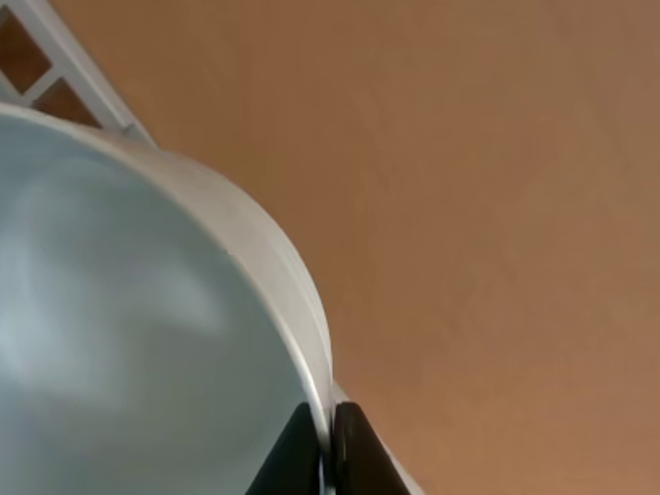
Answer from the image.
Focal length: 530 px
Question: What is the depth value of the spot at x=242, y=152? Answer in cm.
Answer: Approx. 30.4 centimeters.

Question: If you stretched a string from the spot at x=576, y=24 straight to the spot at x=530, y=126, how long would it be? Answer in cm.
Answer: Approx. 5.4 centimeters.

Question: What's the range from the camera to the spot at x=530, y=126? Answer in cm.
Answer: Approx. 28.3 centimeters.

Question: the spot at x=593, y=116 vs the spot at x=380, y=228, which is further away
Answer: The spot at x=380, y=228.

Question: Quick one: depth of the spot at x=576, y=24? Answer in cm.
Answer: Approx. 25.7 centimeters.

Question: Estimate the camera's range to the spot at x=651, y=141. Answer in cm.
Answer: Approx. 27.4 centimeters.

Question: Tell me if the spot at x=370, y=99 is beyond 40 centimeters from the camera. Write 1 for yes and 0 for no.
Answer: 0

